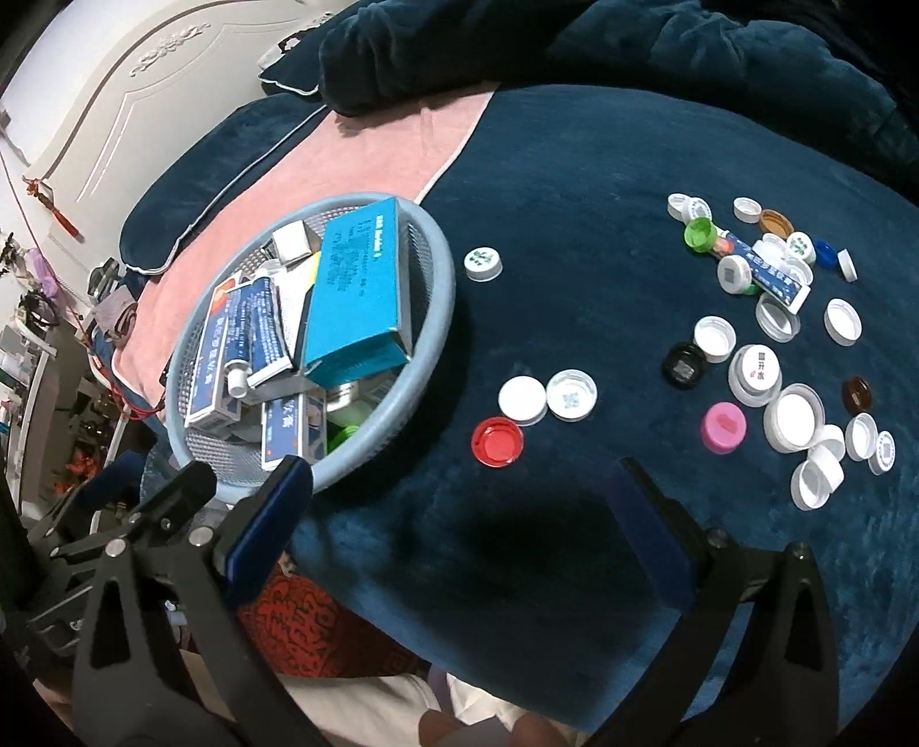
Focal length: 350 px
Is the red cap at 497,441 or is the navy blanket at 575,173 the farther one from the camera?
the navy blanket

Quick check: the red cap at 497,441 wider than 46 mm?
no

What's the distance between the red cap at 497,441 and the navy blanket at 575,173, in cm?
29.4 cm

